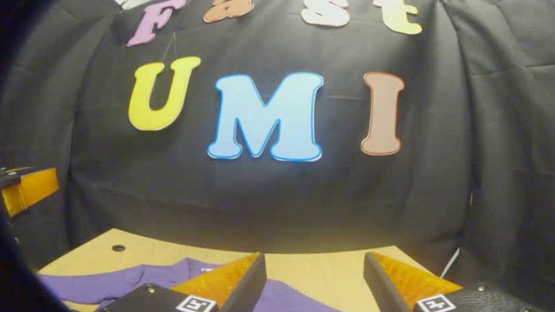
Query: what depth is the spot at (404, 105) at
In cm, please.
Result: Around 61.9 centimeters.
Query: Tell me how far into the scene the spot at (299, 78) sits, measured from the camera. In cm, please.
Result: I'd say 62.7 centimeters.
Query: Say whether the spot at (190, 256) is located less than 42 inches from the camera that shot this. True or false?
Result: True.
